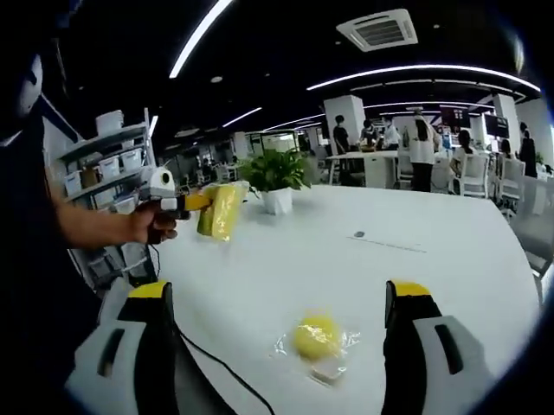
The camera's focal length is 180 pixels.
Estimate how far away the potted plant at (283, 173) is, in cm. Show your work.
True size ≈ 26.8 cm
Endpoints: (260, 192), (303, 159)
Apparent size = √((303 - 260)² + (192 - 159)²) = 54 px
Distance from the camera = focal length · true size / apparent size = 180 · 26.8 / 54 = 89.3 cm
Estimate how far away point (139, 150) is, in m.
1.686
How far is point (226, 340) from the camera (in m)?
0.278
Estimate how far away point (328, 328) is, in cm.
24.2
